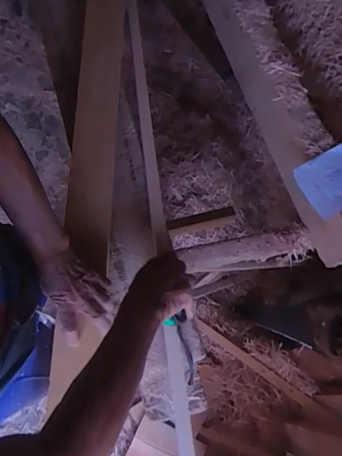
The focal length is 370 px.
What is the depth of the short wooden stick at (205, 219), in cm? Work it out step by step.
Edge pixels: (167, 229), (235, 214)
Real size ≈ 16.9 cm
Size in pixels = √((235 − 167)² + (229 − 214)²) = 70 px
Depth = focal length × real size / size in pixels = 370 × 16.9 / 70 = 89.3 cm
